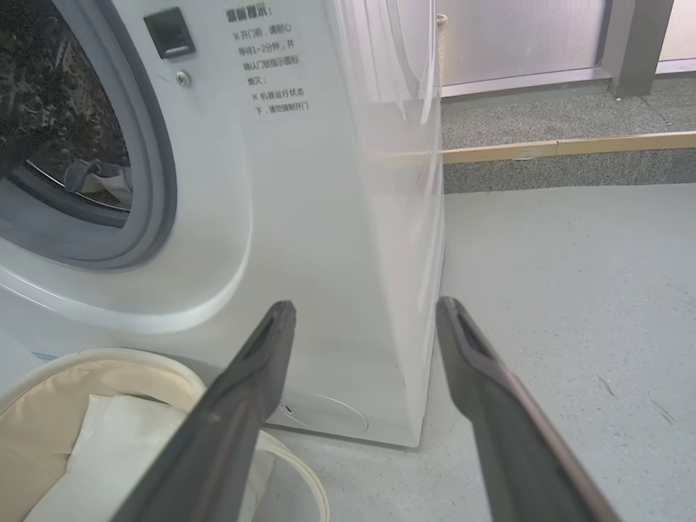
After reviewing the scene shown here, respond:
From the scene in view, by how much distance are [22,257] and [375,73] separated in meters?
0.438

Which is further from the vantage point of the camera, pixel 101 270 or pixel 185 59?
pixel 101 270

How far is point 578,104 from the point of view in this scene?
2.945 ft

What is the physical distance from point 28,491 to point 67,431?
72mm

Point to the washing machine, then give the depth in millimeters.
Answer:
[308,217], 224 millimeters

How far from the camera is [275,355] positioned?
8.6cm

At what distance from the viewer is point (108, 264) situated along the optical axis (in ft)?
1.183

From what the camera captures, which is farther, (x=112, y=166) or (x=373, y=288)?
(x=112, y=166)

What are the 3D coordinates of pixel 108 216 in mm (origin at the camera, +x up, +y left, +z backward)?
(50, 268, -404)

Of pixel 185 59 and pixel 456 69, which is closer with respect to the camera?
pixel 185 59

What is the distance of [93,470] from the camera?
0.437 m

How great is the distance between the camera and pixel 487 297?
64.1cm

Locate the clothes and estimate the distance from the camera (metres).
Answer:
(95, 177), 0.420 metres

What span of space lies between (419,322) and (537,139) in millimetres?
660

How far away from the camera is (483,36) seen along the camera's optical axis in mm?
984

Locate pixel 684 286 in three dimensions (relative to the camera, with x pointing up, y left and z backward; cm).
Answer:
(-4.3, -57.9, -57.1)

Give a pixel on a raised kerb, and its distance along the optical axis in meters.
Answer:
[627,141], 0.743 meters

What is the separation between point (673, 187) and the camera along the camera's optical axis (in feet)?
2.474

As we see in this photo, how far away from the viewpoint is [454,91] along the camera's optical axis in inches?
41.12

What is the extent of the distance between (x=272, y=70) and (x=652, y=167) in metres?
0.945
